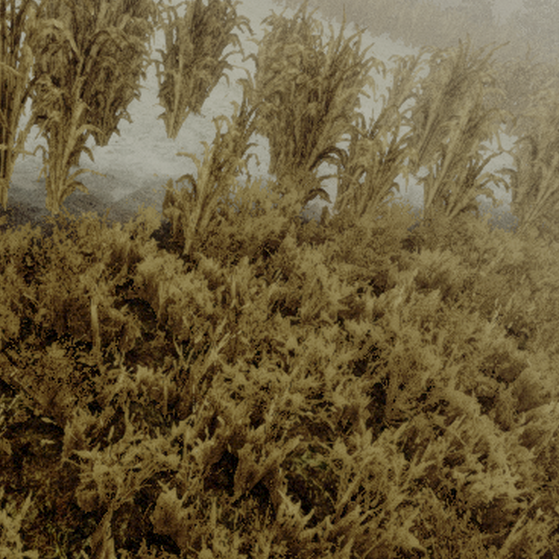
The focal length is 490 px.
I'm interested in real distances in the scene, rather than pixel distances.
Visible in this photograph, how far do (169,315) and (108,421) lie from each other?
2.59ft

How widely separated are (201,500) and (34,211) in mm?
2692

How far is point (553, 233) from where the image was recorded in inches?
257

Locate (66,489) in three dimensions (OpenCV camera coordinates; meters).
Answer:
(-1.05, 1.00, 2.45)

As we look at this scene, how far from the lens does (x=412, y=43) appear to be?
19571mm

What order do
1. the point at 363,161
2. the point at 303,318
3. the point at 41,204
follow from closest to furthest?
the point at 303,318 < the point at 41,204 < the point at 363,161

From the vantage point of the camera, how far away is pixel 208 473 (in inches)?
110

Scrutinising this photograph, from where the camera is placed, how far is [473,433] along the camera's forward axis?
3.28 meters

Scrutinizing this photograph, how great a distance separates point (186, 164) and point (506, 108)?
9.24 meters

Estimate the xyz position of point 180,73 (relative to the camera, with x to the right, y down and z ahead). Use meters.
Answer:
(-1.17, -2.43, 5.32)

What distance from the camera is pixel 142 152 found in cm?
549

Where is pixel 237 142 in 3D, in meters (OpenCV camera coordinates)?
(-0.44, -1.44, 4.85)

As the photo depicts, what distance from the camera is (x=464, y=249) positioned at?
5.41m

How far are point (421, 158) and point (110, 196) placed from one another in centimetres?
485

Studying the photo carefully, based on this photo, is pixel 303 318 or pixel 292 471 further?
pixel 303 318

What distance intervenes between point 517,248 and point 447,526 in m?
3.28

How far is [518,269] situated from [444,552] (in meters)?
3.61

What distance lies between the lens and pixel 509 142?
464 inches

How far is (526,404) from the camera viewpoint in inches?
160

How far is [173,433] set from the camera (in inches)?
94.2

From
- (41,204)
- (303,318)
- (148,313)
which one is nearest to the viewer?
(148,313)

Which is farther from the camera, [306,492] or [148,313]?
[148,313]

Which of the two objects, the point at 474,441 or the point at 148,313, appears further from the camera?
the point at 148,313
